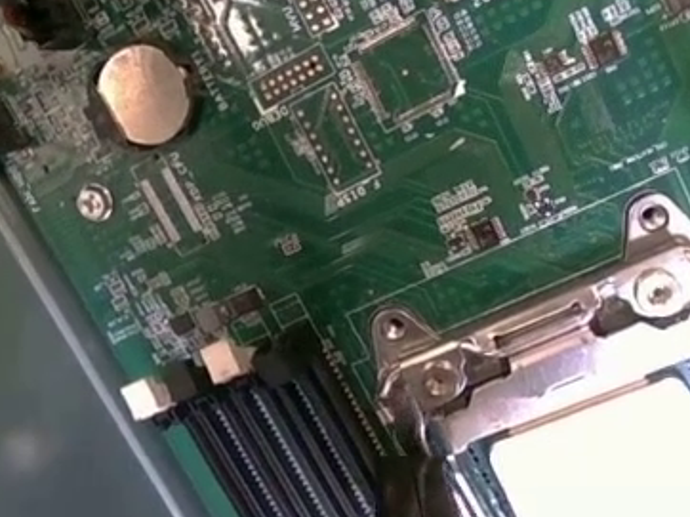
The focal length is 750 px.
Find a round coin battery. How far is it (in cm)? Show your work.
Position in the image: (145, 96)
Edges: (122, 48), (172, 138)
Size in pixels = sqrt((172 - 122)^2 + (138 - 48)^2) = 103 px
Real size ≈ 2.0 cm
Depth = focal length * real size / size in pixels = 750 * 2.0 / 103 = 14.6 cm
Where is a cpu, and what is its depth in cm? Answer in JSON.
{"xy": [641, 479], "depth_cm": 15.1}
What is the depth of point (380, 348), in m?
0.160
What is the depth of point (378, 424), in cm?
16.6
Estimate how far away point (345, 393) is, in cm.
16.5
